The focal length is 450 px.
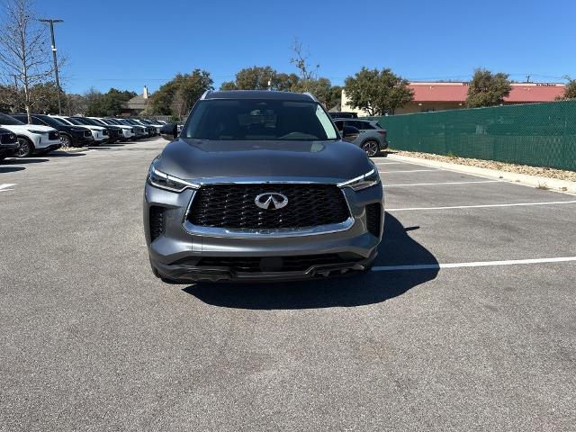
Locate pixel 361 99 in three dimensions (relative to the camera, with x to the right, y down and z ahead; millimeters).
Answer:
(8140, -12934, 50188)

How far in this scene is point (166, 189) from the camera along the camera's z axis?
3410 millimetres

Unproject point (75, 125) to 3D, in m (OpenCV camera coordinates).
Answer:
(-11.10, -4.72, 23.58)

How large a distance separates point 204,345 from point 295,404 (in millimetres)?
889

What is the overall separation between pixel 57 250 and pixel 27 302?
156 centimetres

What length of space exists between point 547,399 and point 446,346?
0.70m

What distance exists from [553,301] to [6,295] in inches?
186

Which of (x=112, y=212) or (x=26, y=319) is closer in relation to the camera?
(x=26, y=319)

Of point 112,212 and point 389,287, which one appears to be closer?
point 389,287

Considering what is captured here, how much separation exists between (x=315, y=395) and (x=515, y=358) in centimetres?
140

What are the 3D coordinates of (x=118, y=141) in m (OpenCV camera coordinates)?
(-11.85, -5.19, 31.59)

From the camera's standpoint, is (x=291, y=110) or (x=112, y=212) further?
(x=112, y=212)

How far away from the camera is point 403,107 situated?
5438 centimetres

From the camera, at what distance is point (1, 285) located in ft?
13.5

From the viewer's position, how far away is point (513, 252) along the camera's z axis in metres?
5.27

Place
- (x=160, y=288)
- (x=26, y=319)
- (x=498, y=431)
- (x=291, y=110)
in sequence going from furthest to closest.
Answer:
(x=291, y=110)
(x=160, y=288)
(x=26, y=319)
(x=498, y=431)

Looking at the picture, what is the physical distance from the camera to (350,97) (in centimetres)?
5247

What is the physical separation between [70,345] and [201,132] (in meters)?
2.51

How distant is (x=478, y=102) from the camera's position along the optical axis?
49.1 m

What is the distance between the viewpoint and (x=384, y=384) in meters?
2.68

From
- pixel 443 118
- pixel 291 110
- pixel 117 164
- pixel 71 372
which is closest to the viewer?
pixel 71 372

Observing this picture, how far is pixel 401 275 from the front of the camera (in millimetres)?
4449

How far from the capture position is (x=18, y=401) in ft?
8.14
